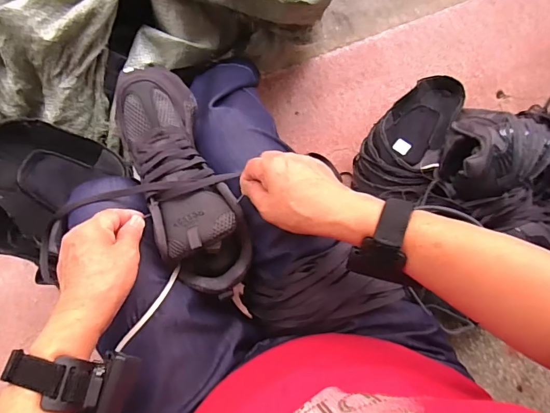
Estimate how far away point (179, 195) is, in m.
0.407
